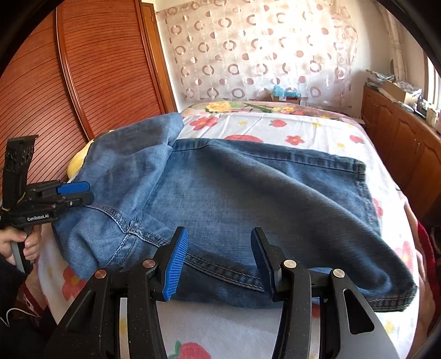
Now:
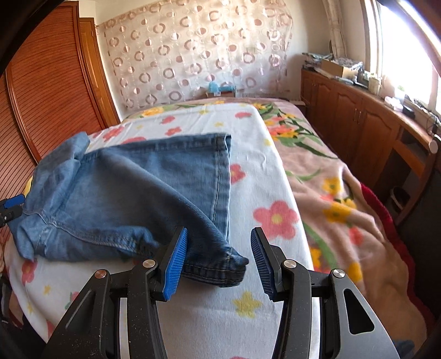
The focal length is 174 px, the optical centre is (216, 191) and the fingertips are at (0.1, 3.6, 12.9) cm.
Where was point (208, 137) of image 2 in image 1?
[349, 162]
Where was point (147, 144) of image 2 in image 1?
[278, 150]
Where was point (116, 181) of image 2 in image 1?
[242, 188]
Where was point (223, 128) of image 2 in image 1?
[347, 151]
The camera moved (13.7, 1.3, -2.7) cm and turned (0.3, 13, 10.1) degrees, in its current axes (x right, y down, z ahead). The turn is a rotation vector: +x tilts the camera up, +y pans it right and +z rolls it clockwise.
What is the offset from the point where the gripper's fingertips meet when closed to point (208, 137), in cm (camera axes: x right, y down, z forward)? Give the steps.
In image 1: (349, 162)
Lens distortion: too large to triangulate
Depth: about 25.6 cm
Right of the camera: about -1.2 cm
Down from the camera: about -8.2 cm
From the fingertips = (right, down, depth) - fingertips = (-1.2, -8.2, 25.6) - (0.1, 3.6, 12.9) = (-1.3, -11.8, 12.7) cm
Between the fingers? no
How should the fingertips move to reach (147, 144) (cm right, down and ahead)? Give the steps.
In image 1: (278, 150)
Lens distortion: too large to triangulate
Depth: about 27.2 cm
Right of the camera: about -11.7 cm
Down from the camera: about -8.1 cm
From the fingertips = (right, down, depth) - fingertips = (-11.7, -8.1, 27.2) - (0.1, 3.6, 12.9) = (-11.8, -11.7, 14.3) cm
Between the fingers? no
